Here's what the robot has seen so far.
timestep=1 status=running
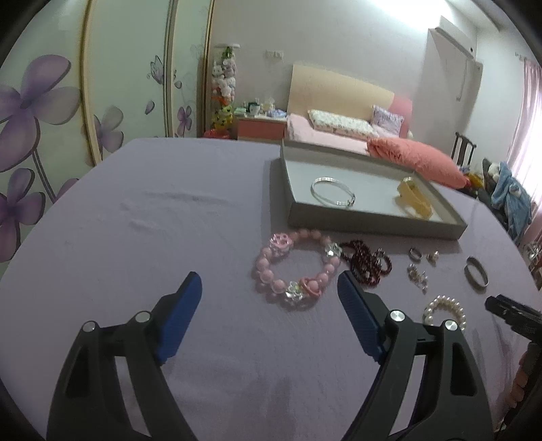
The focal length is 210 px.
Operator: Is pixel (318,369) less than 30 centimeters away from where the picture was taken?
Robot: Yes.
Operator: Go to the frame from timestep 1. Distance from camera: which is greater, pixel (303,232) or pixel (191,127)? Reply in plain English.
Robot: Depth comparison of pixel (303,232) and pixel (191,127): the farther is pixel (191,127).
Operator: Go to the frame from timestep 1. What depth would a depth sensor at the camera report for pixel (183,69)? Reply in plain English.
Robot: Pixel (183,69) appears at a camera distance of 120.8 centimeters.
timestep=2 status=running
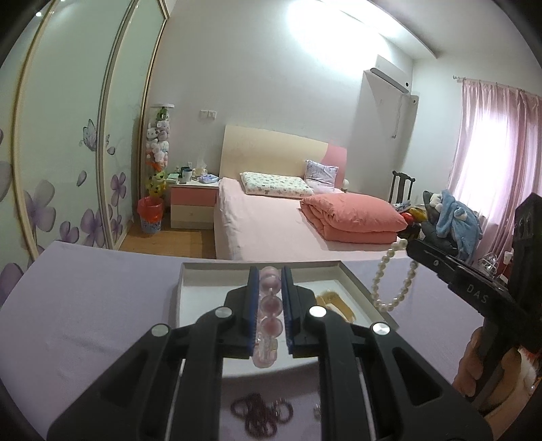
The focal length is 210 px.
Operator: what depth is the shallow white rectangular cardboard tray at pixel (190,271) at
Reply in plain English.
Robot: From the lens, the shallow white rectangular cardboard tray at pixel (190,271) is about 33.5 centimeters away.
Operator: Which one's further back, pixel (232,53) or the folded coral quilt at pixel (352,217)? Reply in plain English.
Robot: Checking pixel (232,53) against the folded coral quilt at pixel (352,217), the farther from the camera turns out to be pixel (232,53).
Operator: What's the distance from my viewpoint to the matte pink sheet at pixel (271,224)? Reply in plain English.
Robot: The camera's distance to the matte pink sheet at pixel (271,224) comes out to 135.8 centimeters.
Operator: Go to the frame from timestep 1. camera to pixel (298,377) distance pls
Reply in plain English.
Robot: The distance from the camera to pixel (298,377) is 11.5 centimeters.
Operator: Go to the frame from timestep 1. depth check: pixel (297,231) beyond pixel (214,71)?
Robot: No.
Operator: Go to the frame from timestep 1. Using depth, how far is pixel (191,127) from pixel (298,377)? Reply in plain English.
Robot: The straight-line distance between pixel (191,127) and pixel (298,377) is 201.7 centimeters.
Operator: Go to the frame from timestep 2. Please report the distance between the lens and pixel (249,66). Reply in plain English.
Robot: The camera is separated from pixel (249,66) by 171.3 centimeters.
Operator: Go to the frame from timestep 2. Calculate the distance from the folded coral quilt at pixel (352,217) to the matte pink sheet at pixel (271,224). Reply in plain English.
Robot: The distance separating the folded coral quilt at pixel (352,217) and the matte pink sheet at pixel (271,224) is roughly 52.5 centimeters.
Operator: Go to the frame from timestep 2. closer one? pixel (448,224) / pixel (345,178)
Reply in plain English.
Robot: Of pixel (448,224) and pixel (345,178), the shallower in depth is pixel (448,224).
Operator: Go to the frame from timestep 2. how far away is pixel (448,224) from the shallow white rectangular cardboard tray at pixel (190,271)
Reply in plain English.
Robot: A straight line from the shallow white rectangular cardboard tray at pixel (190,271) to pixel (448,224) would be 211.5 centimeters long.
